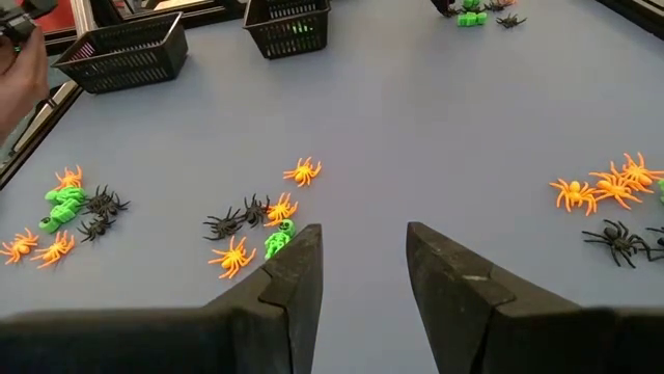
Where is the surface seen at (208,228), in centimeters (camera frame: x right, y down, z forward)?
(-10.1, 3.4, 27.6)

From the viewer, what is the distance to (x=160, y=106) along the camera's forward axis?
42.3 cm

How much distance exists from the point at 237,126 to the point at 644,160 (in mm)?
362

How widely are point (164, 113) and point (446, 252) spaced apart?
41.6cm

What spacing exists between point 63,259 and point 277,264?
0.296 m

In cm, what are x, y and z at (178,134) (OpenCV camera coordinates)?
(-17.0, -5.8, 37.5)

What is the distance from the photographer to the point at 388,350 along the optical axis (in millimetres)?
193

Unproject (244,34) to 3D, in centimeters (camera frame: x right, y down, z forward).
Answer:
(-13.8, -24.1, 53.4)

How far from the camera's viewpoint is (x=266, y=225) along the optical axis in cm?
26.7

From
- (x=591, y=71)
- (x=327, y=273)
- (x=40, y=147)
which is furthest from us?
(x=40, y=147)

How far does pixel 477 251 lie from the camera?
0.737 feet

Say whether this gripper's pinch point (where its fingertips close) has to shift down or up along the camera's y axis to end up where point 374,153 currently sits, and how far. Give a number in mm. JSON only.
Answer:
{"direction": "up", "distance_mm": 48}

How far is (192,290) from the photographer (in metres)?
0.239

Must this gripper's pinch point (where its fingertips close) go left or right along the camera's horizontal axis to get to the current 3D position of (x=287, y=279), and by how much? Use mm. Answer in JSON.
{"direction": "left", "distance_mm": 19}

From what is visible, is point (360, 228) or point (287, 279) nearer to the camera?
point (287, 279)

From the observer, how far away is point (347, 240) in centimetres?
24.7

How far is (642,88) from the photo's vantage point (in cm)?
30.6

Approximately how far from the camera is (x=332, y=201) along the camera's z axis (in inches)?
10.82

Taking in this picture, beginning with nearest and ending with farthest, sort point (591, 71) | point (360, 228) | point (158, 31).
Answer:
point (360, 228), point (591, 71), point (158, 31)

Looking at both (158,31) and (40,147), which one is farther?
(158,31)

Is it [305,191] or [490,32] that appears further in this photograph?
[490,32]

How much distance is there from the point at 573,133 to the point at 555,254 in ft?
0.416

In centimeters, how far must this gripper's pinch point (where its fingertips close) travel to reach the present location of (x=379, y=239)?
13.8

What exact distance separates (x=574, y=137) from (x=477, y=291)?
0.285m

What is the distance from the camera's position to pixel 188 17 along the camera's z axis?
58.1 centimetres

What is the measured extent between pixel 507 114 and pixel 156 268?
0.329 meters

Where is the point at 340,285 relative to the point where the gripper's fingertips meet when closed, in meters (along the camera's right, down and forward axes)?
(-0.004, 0.047, 0.115)
